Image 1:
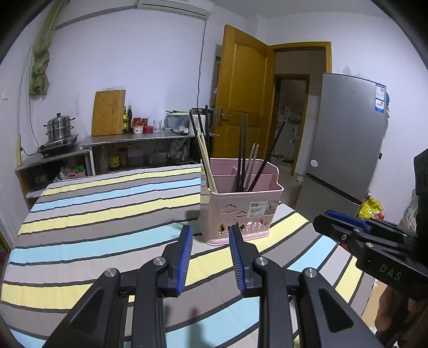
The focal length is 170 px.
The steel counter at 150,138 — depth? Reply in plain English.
Roughly 114.8 cm from the viewpoint.
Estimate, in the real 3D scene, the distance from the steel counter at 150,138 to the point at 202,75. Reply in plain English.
That's roughly 104.2 cm.
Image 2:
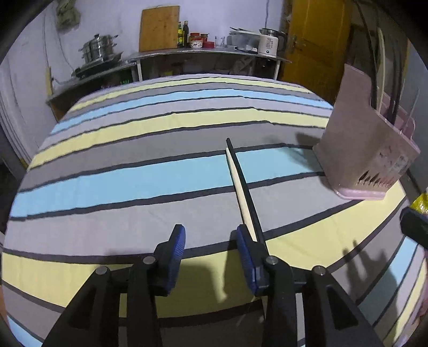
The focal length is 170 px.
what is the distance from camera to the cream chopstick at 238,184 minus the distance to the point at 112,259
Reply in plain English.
Roughly 5.0 cm.
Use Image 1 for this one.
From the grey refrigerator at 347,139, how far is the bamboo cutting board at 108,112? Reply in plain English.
It comes to 189.9 cm.
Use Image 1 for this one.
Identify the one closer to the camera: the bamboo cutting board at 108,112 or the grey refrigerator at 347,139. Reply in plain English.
That's the grey refrigerator.
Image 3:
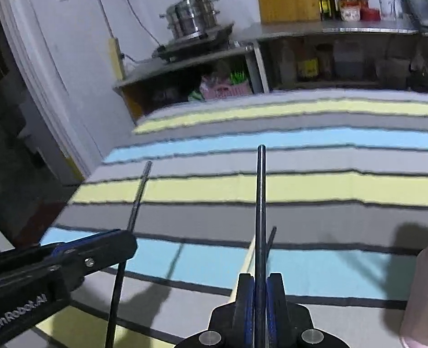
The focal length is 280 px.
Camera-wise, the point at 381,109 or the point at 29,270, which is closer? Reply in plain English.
The point at 29,270 is closer.
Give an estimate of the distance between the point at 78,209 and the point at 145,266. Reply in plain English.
roughly 20.4 cm
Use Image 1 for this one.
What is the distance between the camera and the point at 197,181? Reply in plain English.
Its depth is about 54.7 cm.
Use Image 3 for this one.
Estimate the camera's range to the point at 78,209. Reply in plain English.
Estimated at 40.8 cm.
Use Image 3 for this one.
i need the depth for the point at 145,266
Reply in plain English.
The point at 145,266 sits about 27.1 cm away.
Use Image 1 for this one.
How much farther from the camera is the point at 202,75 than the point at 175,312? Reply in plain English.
Something like 138.6 cm.
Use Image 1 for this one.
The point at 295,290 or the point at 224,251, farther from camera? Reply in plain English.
The farther one is the point at 224,251.
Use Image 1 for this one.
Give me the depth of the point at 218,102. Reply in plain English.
About 144.3 cm.
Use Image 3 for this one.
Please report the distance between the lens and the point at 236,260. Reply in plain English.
Maybe 24.0 cm.
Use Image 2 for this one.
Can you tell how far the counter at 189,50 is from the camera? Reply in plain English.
Roughly 79.5 cm.
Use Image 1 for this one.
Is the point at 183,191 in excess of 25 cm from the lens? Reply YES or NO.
YES
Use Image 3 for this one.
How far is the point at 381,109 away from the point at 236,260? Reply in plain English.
Estimated: 32.6 cm.
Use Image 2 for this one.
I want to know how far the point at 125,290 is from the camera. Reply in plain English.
6.2 cm.
